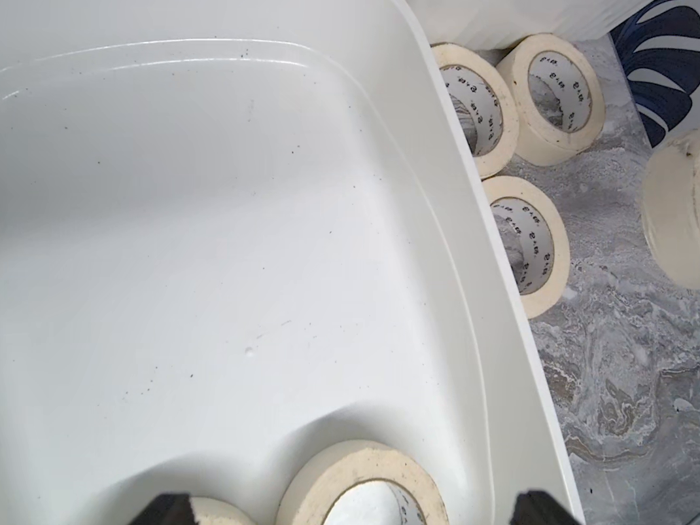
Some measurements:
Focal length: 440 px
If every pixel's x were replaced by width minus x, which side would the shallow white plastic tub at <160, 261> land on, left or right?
right
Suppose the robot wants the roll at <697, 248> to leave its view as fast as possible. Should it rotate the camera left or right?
left
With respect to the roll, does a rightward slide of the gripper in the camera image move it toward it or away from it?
toward it
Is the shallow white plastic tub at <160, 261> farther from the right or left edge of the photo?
right
